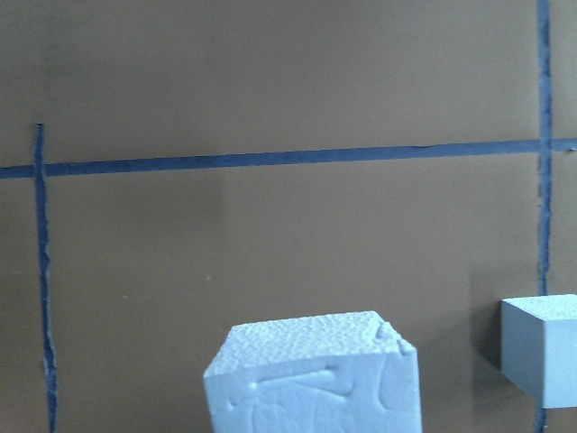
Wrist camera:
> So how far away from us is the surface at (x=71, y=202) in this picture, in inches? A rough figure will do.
13in.
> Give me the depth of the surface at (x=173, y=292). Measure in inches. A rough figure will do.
13in.
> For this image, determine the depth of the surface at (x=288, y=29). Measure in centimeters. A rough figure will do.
33cm.
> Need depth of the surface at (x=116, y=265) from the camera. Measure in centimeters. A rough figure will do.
34cm.
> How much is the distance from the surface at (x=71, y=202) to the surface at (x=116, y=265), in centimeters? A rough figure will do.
6cm.
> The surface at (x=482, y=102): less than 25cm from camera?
No.
